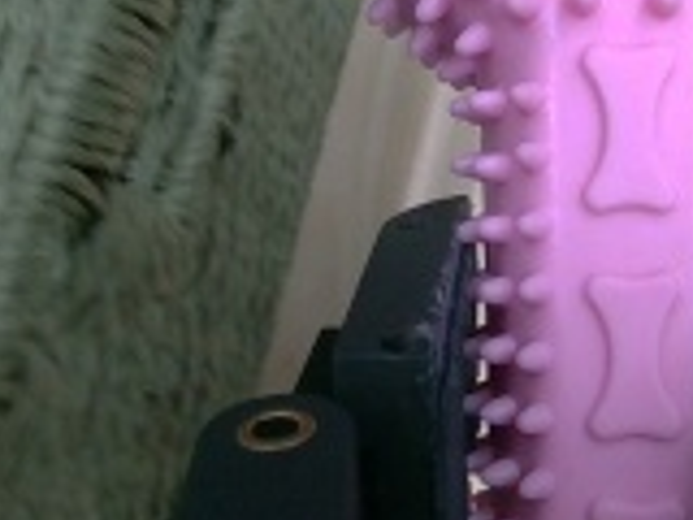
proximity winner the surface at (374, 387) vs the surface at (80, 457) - the surface at (374, 387)
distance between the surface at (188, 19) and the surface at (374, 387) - 12.6 centimeters
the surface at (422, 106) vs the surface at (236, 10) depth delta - 6.8 centimeters
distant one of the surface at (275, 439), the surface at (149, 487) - the surface at (149, 487)
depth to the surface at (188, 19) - 18.4 centimeters
